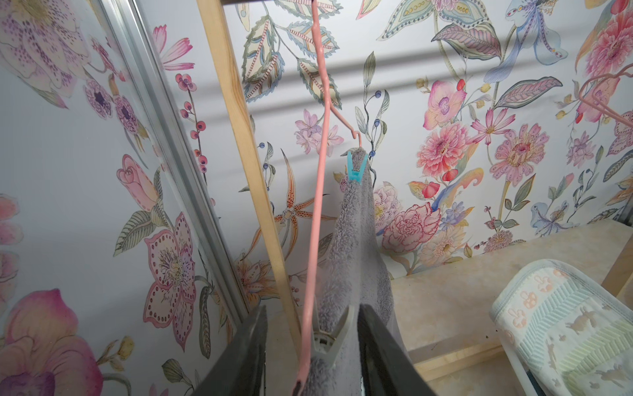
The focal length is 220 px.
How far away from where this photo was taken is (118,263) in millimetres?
219

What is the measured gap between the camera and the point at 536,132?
515 millimetres

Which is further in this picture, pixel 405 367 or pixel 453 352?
pixel 453 352

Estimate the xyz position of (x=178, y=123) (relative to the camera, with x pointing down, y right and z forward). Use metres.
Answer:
(-0.103, -0.214, 0.351)

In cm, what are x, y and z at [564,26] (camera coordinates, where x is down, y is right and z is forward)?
(-30.1, 48.5, 42.8)

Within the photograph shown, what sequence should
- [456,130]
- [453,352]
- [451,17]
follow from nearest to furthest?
[451,17]
[453,352]
[456,130]

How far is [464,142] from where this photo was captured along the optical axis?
486 millimetres

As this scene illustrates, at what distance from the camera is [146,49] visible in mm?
294

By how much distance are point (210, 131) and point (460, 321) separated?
25.20 inches

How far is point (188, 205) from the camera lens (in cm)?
38.3

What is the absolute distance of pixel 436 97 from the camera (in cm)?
43.3

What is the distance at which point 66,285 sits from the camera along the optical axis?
0.551 ft

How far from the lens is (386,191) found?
496 mm

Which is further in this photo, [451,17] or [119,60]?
[451,17]

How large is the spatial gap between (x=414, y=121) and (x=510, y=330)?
1.195 feet

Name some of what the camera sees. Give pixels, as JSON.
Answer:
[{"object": "teal clothespin", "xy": [356, 168]}, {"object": "pale grey clothespin", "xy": [330, 338]}]

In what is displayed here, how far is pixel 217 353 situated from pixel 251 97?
0.428 metres

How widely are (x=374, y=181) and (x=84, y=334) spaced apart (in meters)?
0.456
